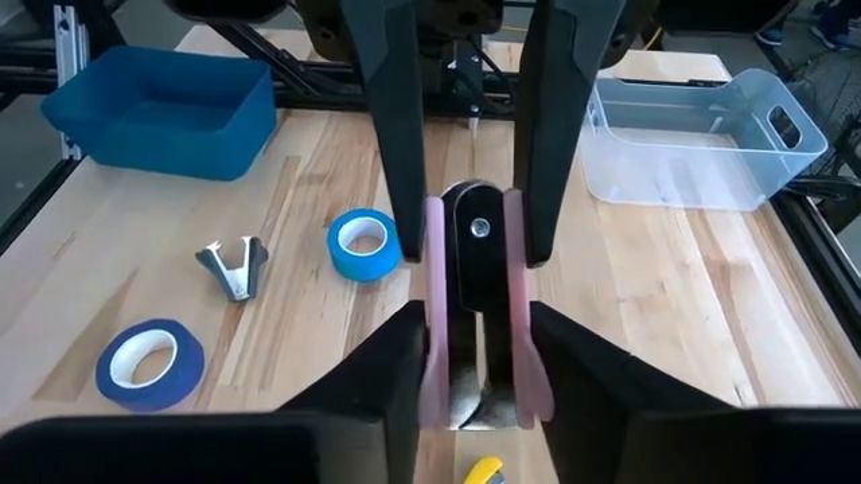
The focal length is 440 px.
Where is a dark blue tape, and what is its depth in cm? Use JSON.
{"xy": [159, 395], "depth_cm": 29.5}
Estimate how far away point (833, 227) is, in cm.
43.7
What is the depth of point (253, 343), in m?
0.339
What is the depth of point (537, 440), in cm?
30.2
